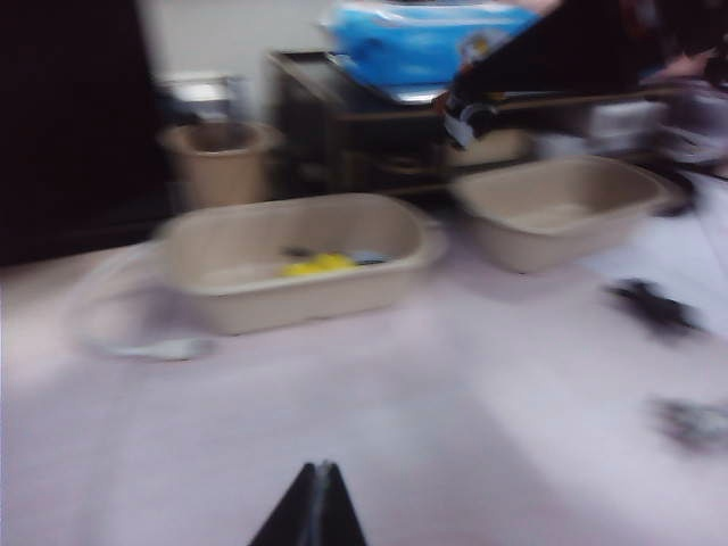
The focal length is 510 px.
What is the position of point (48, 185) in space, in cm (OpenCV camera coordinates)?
(-20.9, -5.7, 33.4)

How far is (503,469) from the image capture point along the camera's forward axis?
261 mm

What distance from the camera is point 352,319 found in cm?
35.9

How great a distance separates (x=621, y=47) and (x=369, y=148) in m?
0.223

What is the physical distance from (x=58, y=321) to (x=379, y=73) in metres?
0.298

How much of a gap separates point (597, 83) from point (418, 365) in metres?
0.185

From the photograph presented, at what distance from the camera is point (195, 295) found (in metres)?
0.305

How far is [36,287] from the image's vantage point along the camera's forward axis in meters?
0.380

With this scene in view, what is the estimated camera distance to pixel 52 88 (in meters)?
0.315

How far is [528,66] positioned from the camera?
238 millimetres

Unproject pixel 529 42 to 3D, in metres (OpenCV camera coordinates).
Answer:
(0.071, -0.106, 0.236)

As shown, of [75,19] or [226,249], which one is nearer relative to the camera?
[75,19]

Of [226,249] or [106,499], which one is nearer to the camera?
[106,499]

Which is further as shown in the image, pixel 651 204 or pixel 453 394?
pixel 651 204

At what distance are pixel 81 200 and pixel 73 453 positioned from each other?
0.177m

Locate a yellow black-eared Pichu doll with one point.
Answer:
[319,264]

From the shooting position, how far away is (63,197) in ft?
1.133

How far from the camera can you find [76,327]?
1.130 ft
